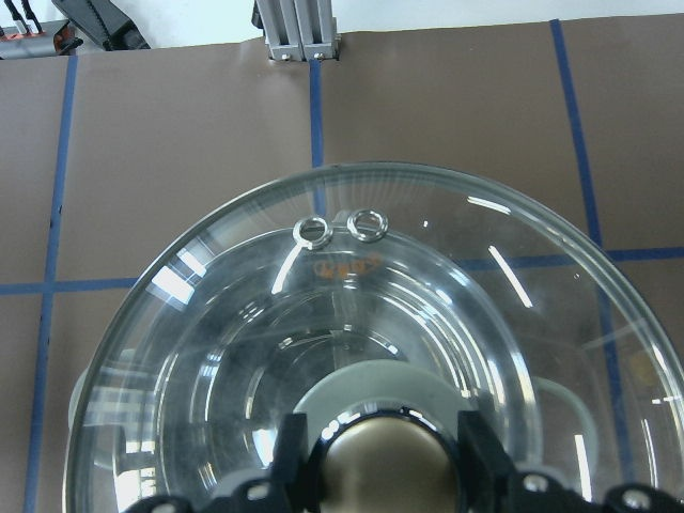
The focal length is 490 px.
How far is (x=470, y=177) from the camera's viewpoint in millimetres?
237

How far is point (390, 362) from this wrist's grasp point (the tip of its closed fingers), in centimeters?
2.6

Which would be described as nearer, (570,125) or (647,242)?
(647,242)

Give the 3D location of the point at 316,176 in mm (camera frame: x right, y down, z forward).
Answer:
(-15, -37, 241)

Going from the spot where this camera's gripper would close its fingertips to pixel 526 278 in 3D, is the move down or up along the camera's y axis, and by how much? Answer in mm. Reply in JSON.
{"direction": "up", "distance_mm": 48}

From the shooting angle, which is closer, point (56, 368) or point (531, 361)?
point (531, 361)

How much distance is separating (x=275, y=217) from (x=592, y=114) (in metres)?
0.354

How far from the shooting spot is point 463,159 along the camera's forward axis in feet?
1.473

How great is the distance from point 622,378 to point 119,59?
19.98 inches

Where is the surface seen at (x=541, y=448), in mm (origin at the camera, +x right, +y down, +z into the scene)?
(89, 90, 228)

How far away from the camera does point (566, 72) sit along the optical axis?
46.5cm

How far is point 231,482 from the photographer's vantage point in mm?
115

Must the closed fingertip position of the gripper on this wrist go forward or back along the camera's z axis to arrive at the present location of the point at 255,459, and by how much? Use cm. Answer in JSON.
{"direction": "forward", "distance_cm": 6.7}

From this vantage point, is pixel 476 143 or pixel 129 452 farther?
pixel 476 143

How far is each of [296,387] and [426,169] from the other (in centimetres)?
12.3

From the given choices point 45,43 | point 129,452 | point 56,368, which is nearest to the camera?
point 129,452

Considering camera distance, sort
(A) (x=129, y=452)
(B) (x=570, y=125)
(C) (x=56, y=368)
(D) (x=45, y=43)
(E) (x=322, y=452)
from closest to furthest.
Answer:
(E) (x=322, y=452) < (A) (x=129, y=452) < (C) (x=56, y=368) < (B) (x=570, y=125) < (D) (x=45, y=43)

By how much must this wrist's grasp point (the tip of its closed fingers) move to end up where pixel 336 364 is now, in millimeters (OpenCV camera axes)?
(-17, -4, 89)

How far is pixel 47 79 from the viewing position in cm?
48.8

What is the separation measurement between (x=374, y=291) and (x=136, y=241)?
0.288 m

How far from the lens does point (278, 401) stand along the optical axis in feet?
0.776

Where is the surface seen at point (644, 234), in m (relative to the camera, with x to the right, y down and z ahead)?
(0.257, -0.016, 0.426)

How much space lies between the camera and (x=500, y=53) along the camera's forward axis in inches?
18.59

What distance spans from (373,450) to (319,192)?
0.440ft

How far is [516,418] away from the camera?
23.2 centimetres

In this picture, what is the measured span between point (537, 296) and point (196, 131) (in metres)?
0.358

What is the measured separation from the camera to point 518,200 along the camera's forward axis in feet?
0.768
